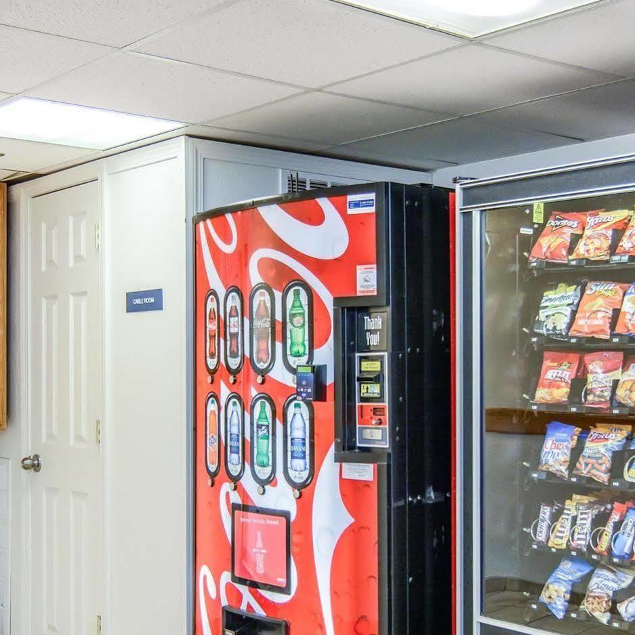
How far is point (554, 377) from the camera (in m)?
2.947
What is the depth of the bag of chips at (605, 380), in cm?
283.6
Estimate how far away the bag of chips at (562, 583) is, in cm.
299.6
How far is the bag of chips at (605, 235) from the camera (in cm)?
276.2
